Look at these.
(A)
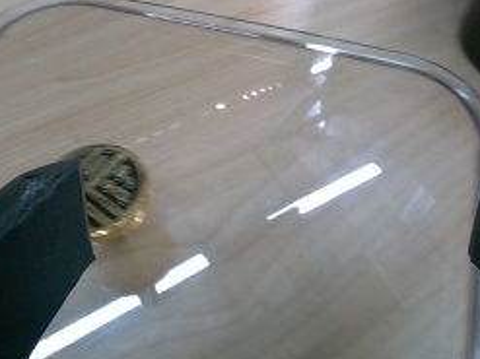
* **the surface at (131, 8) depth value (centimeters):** 23.0
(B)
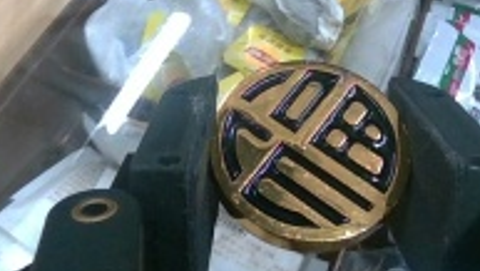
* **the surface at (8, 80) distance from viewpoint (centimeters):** 19.0
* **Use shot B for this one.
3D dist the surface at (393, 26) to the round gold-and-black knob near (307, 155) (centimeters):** 12.9
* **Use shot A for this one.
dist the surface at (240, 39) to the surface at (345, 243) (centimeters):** 11.9
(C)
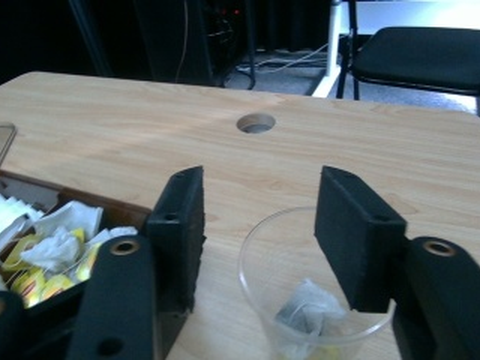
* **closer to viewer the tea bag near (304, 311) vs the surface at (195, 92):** tea bag near (304, 311)
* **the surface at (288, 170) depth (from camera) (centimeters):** 34.1
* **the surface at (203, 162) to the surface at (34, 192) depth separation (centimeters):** 8.8
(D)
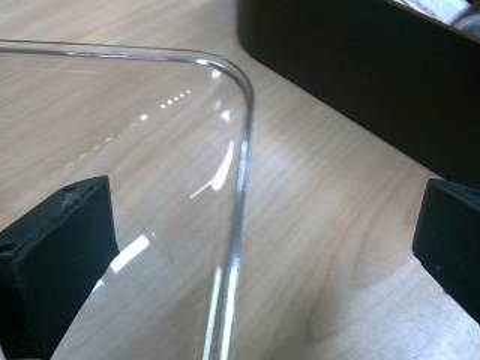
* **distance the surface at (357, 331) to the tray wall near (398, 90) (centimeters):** 10.1
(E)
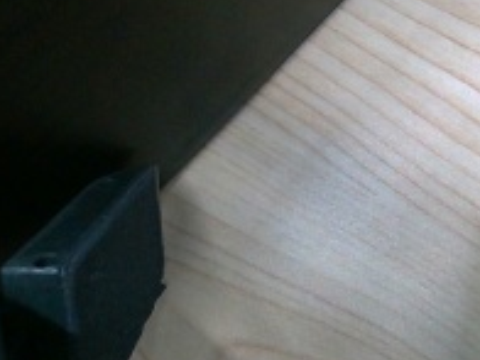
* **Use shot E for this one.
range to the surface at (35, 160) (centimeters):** 7.9
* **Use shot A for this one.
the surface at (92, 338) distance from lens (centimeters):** 13.6
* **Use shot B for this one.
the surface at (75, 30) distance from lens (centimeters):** 20.5
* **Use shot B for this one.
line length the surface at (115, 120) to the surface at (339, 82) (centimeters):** 11.3
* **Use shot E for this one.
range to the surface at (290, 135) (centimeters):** 11.9
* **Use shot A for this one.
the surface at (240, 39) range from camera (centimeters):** 21.3
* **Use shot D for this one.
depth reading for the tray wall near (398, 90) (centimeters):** 14.3
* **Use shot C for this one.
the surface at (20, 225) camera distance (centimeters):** 24.3
